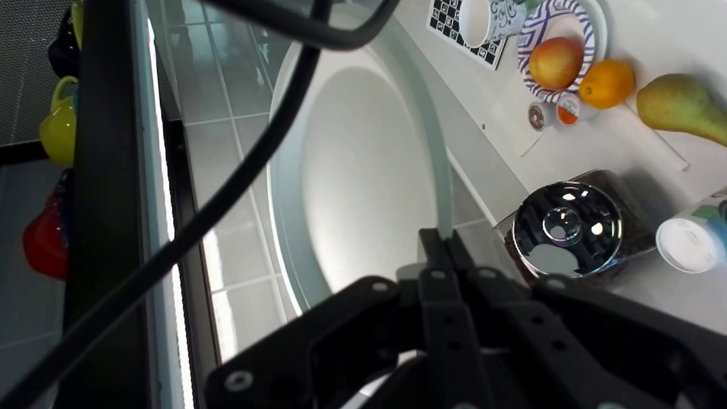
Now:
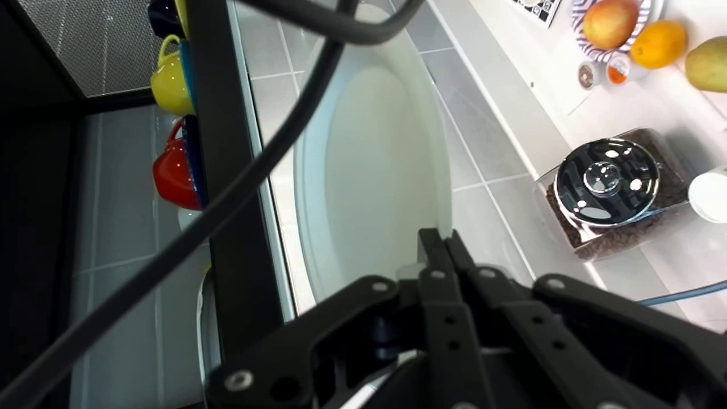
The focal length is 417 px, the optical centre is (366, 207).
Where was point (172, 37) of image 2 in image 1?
[70, 79]
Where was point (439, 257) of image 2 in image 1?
on the gripper
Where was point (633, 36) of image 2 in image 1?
[580, 76]
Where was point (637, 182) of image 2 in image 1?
[598, 226]
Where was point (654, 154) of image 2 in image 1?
[613, 197]
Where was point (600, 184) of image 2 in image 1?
[560, 232]
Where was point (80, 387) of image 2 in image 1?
out of view
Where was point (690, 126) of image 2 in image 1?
[647, 167]
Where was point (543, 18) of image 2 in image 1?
[489, 60]
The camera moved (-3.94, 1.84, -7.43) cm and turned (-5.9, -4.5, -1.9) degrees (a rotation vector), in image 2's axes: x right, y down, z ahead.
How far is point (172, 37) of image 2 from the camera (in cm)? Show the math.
Match in image 1: (70, 79)
Lens distortion: small
Without the rotation = (70, 79) rotated by (5.9, 4.5, 1.9) degrees = (112, 29)
Disparity in x = 112 − 172 = -60 px
Pixels from centre = 112 − 366 = -254 px
Depth = (focal length × move right − pixels from centre × move ahead) ÷ disparity = (417 × (-3.94) − (-254) × (-7.43)) ÷ (-60) = (-1642.98 − 1887.22) ÷ (-60) = -3530.2 ÷ (-60) = 58.8 cm
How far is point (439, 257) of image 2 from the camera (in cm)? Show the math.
Match in image 1: it moves with the camera, so can't triangulate
Depth ≈ 14.1 cm
